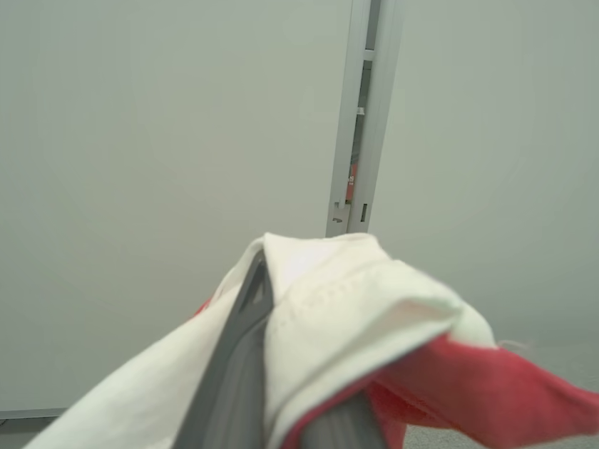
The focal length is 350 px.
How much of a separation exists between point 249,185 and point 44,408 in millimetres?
593

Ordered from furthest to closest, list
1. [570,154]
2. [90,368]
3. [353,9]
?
[570,154] > [90,368] > [353,9]

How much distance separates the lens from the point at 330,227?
2.178 feet

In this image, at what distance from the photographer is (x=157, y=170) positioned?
0.548 metres

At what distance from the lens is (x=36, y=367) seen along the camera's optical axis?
23.29 inches

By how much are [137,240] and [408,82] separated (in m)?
0.535

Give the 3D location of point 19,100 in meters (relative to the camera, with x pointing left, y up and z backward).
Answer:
(0.401, 0.180, -0.460)

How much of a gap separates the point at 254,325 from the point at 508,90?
29.37 inches

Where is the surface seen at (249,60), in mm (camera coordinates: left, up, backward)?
(76, 251, -534)

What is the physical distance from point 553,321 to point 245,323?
1.047 meters

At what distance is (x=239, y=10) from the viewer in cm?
50.7

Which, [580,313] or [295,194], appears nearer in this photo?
[295,194]

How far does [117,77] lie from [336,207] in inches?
16.45

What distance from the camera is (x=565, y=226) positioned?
0.798 meters

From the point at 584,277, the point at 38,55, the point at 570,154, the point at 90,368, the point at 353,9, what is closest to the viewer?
the point at 38,55

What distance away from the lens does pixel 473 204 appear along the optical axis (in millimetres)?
721

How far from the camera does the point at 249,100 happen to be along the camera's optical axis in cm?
55.4

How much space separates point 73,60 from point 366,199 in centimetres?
52.2

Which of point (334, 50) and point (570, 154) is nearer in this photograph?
point (334, 50)

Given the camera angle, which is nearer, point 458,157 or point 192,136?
point 192,136

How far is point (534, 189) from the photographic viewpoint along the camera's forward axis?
746mm

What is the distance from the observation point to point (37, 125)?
47.8 cm

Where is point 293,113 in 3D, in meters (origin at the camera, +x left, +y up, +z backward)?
(0.010, 0.182, -0.579)
